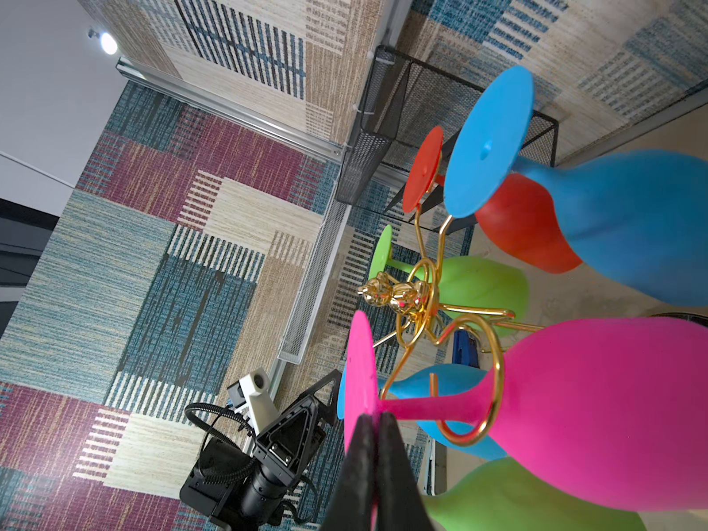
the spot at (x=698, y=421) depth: 4.1 inches
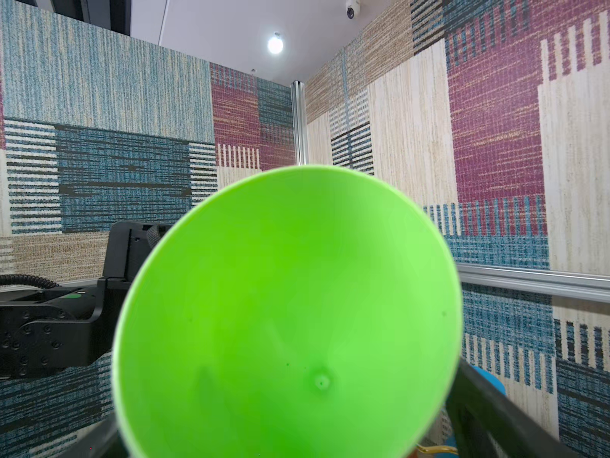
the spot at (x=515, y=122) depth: 16.1 inches
